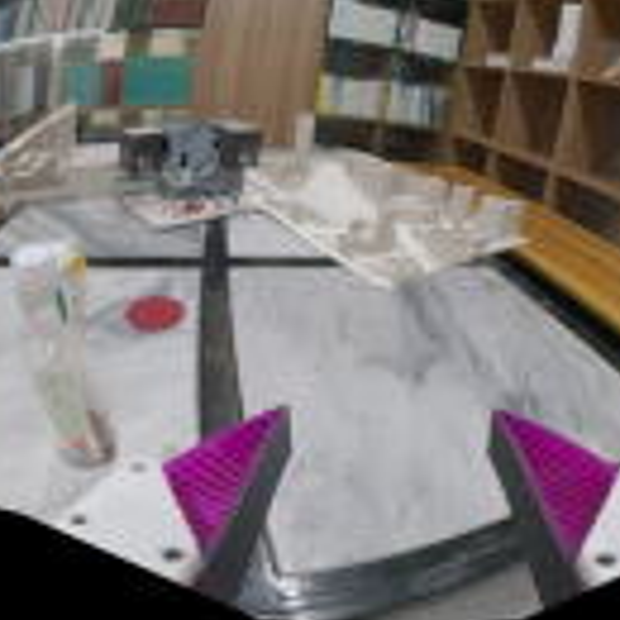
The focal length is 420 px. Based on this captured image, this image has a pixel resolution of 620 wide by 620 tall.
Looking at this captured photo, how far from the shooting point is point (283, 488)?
35.9cm

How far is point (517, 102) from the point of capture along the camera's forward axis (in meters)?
1.98

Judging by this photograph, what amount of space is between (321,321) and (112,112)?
234.4 cm

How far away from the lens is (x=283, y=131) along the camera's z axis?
2328 millimetres

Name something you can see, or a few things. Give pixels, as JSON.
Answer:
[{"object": "clear plastic bottle", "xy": [59, 355]}]

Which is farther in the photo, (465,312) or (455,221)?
(455,221)

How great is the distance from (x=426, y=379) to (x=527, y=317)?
0.921 feet

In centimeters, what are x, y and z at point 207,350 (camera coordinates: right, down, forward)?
(-13.3, 5.4, 52.6)

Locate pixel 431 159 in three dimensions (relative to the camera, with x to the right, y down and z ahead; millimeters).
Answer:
(865, -1091, 2804)

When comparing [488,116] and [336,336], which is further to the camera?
[488,116]

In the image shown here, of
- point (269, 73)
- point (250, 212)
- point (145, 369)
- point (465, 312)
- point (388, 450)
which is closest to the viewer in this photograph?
point (388, 450)

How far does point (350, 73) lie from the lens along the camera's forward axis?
259.3 centimetres

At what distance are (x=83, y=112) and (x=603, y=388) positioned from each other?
109.13 inches

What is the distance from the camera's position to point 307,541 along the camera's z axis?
31.1 centimetres

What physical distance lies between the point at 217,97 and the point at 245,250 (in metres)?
1.81

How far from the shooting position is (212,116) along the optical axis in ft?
7.29

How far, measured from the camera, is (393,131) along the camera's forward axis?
280.7 cm

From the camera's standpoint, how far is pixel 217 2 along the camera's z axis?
6.115ft
